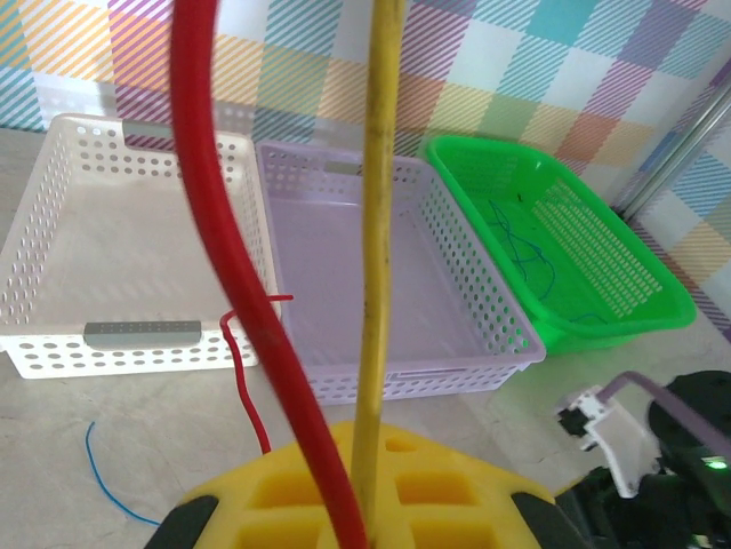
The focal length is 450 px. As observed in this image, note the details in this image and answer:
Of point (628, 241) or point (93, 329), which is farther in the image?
point (628, 241)

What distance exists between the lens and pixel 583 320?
0.612 m

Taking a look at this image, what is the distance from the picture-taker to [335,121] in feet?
2.175

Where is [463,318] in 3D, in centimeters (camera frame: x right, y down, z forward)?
(12.7, 5.2, 54.8)

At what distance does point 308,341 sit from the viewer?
464mm

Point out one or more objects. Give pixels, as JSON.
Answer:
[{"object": "yellow cable", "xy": [377, 229]}, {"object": "red cable", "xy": [217, 229]}]

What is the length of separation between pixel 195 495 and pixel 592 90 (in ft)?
2.740

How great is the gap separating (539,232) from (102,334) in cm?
65.0

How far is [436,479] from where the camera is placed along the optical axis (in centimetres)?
7.1

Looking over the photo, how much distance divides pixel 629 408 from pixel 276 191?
51.6 centimetres

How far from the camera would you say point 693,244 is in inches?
32.54

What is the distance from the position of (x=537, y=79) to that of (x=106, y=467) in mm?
730

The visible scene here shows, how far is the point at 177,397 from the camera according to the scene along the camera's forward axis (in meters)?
0.387

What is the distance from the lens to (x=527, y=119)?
0.731 m

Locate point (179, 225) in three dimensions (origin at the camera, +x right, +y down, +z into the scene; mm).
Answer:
(-210, -59, 524)

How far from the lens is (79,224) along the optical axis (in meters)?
0.482

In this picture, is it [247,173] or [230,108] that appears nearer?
[247,173]

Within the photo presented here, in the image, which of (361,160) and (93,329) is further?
(361,160)
